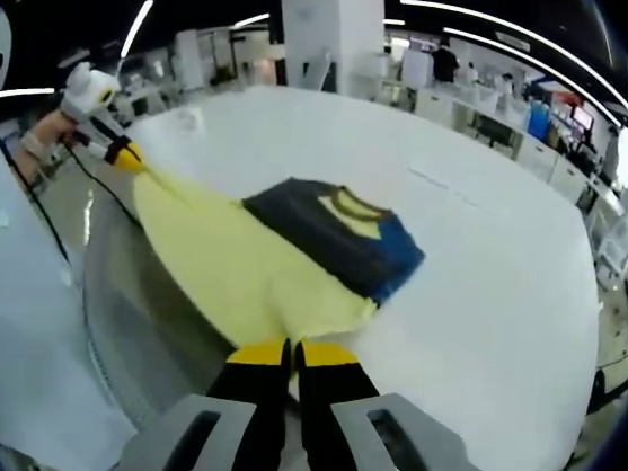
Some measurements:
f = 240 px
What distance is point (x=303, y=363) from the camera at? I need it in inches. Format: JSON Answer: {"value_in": 3.4}
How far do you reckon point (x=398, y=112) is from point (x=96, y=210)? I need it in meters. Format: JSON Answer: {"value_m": 1.346}
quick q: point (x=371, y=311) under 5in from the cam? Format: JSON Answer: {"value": false}
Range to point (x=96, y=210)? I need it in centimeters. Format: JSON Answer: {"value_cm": 47.6}
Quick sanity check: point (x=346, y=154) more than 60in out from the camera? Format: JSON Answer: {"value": false}
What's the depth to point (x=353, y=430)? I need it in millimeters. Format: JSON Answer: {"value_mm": 47}
